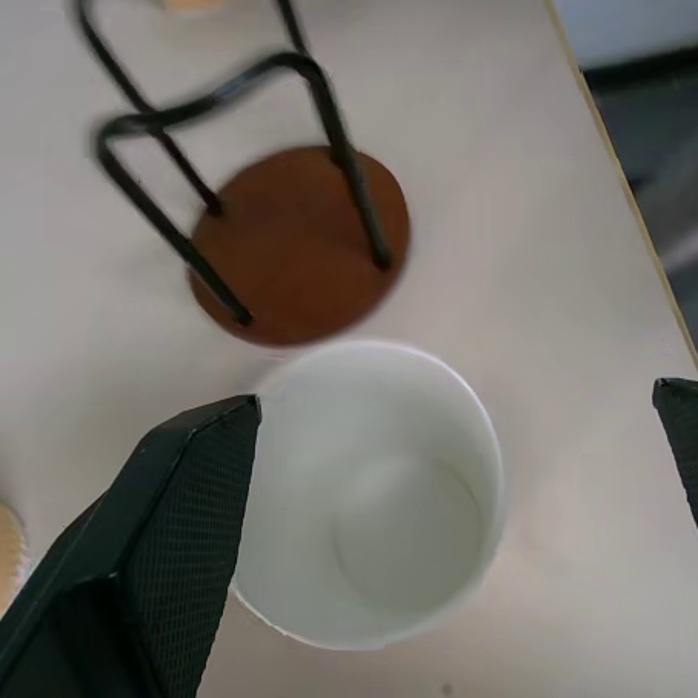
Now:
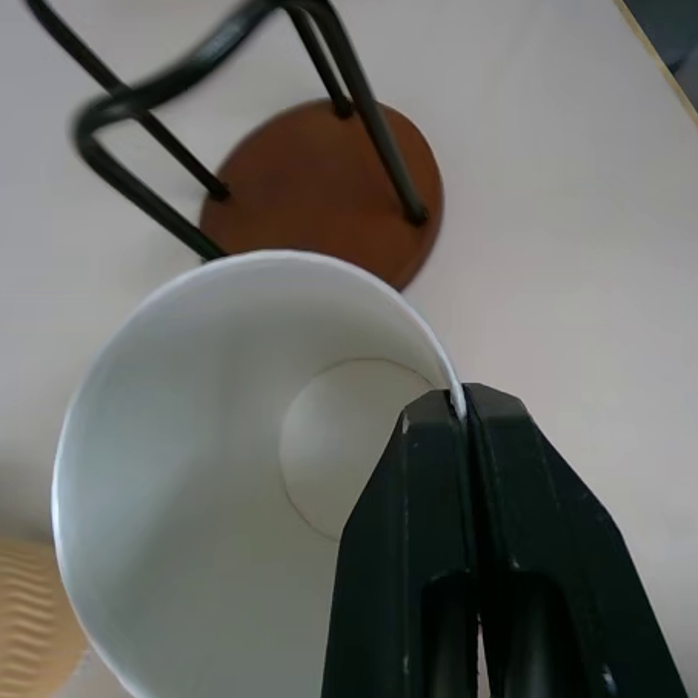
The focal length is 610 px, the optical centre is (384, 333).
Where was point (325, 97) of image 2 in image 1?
[323, 143]
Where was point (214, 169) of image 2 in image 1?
[214, 188]
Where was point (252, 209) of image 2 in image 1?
[239, 229]
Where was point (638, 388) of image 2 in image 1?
[550, 445]
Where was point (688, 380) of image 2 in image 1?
[594, 446]
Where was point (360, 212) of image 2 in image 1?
[334, 249]
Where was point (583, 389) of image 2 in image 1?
[501, 439]
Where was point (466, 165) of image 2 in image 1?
[435, 224]
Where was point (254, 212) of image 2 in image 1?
[240, 232]
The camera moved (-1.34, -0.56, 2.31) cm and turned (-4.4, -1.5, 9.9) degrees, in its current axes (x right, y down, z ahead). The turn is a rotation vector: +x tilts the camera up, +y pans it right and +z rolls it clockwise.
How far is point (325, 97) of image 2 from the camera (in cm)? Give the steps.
In image 1: (323, 143)
Lens distortion: small
Corrected for the turn = (323, 143) rotated by (4.4, 1.5, -9.9) degrees = (301, 104)
Disparity in x = 301 − 325 = -24 px
Pixels from centre = 301 − 384 = -83 px
Depth = (focal length × move right − pixels from centre × move ahead) ÷ disparity = (610 × (-1.34) − (-83) × 2.31) ÷ (-24) = (-817.4 − (-191.73)) ÷ (-24) = -625.67 ÷ (-24) = 26.1 cm
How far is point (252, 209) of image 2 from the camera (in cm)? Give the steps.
In image 1: (239, 229)
Lens distortion: small
Corrected for the turn = (239, 229) rotated by (4.4, 1.5, -9.9) degrees = (234, 207)
Disparity in x = 234 − 252 = -18 px
Pixels from centre = 234 − 384 = -150 px
Depth = (focal length × move right − pixels from centre × move ahead) ÷ disparity = (610 × (-1.34) − (-150) × 2.31) ÷ (-18) = (-817.4 − (-346.5)) ÷ (-18) = -470.9 ÷ (-18) = 26.2 cm
